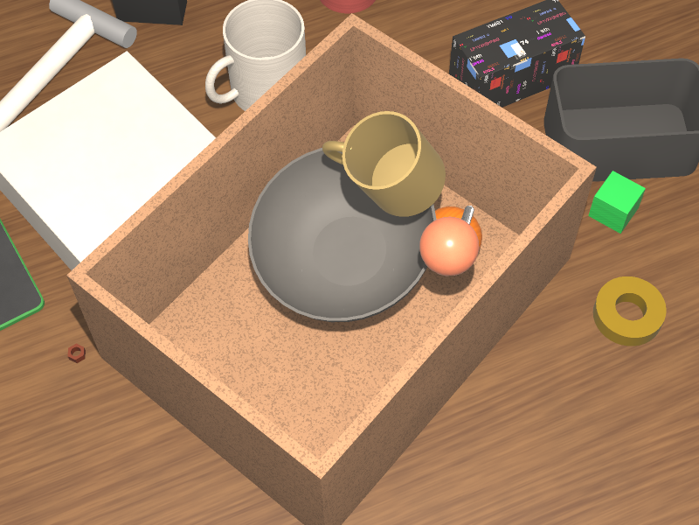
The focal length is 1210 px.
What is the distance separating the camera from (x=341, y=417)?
3.919 ft

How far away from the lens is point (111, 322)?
109.7 cm

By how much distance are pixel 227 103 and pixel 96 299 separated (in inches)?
15.59

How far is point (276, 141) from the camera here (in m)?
1.242

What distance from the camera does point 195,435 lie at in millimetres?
1190

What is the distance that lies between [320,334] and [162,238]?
0.194 m

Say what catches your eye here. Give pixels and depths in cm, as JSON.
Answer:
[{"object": "ball", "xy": [449, 246], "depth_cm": 113.1}, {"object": "block", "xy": [616, 201], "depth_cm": 127.6}]

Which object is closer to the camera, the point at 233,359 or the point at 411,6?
the point at 233,359

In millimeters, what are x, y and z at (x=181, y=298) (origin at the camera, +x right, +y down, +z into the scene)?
(-175, 38, 1264)

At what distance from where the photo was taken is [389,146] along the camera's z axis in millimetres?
1228

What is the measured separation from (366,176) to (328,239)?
93 millimetres

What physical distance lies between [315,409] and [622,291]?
338 mm

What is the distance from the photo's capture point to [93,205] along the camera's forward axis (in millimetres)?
1243

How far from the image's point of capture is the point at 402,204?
118.0 cm

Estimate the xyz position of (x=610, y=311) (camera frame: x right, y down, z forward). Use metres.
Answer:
(0.266, 0.050, 1.234)

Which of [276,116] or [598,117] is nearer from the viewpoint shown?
[276,116]

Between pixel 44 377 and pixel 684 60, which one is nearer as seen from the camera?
pixel 44 377

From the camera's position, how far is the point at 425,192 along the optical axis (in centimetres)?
117.9
